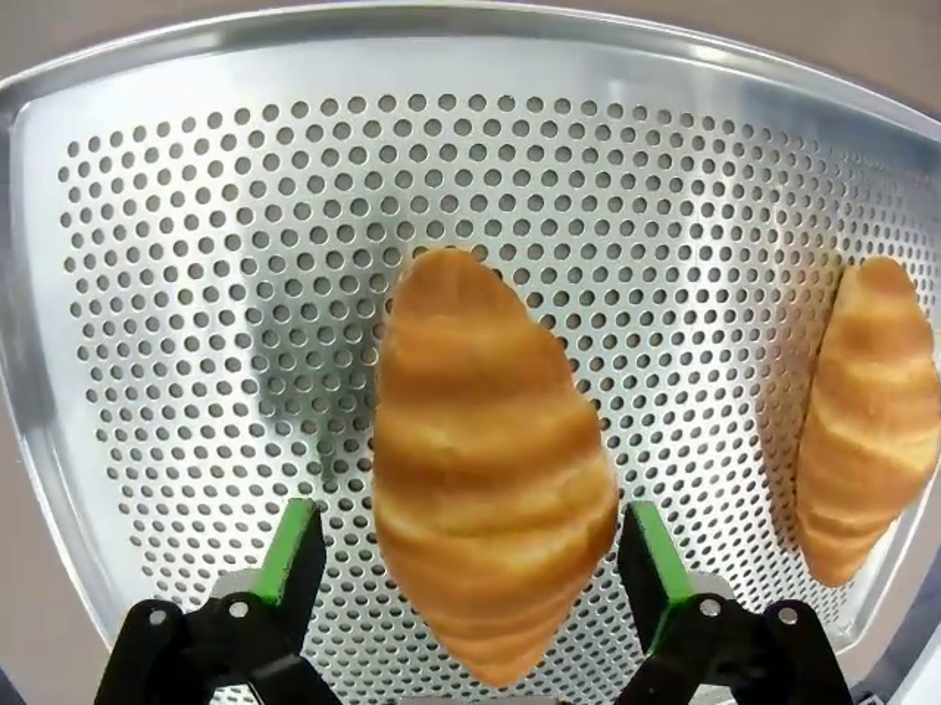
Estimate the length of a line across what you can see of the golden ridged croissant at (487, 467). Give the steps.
Physical size ≈ 6.2 cm
Edges: (374, 467), (612, 467)
Size in the image = 612 − 374 = 238 px
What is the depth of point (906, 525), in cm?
21.8
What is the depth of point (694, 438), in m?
0.177
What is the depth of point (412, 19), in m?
0.120
